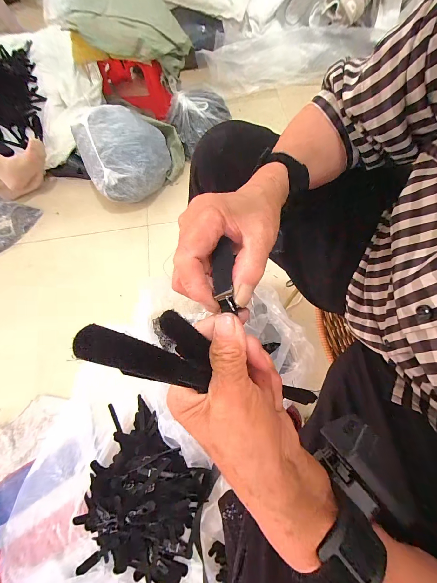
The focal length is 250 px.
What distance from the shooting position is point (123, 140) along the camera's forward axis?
2.572 ft

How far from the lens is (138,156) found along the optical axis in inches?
31.50

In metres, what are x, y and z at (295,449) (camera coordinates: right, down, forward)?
(0.047, 0.096, 0.150)

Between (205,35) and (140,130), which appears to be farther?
(205,35)

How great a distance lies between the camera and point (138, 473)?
0.542 meters

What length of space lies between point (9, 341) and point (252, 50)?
56.66 inches

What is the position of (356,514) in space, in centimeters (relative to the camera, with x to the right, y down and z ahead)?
(8.4, 13.5, 14.9)

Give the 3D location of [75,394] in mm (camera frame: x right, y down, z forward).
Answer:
(-388, 279, 666)

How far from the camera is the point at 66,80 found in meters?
0.966

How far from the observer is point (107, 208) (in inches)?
35.63

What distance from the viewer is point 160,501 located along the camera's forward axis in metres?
0.508

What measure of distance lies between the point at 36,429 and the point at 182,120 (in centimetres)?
107.3

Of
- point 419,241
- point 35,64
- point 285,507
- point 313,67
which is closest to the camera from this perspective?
point 285,507

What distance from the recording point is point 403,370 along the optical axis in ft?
0.891

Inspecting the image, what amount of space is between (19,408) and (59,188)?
778mm

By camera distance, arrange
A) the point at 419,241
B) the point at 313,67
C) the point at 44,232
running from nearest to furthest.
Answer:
the point at 419,241 → the point at 44,232 → the point at 313,67

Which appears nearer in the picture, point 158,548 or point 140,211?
point 158,548

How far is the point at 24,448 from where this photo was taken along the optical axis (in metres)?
0.614

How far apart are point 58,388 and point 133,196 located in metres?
0.634

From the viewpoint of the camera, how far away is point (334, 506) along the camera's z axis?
0.481 ft

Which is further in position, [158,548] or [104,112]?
[104,112]

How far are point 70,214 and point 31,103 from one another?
0.481 m

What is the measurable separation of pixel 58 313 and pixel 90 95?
0.772m
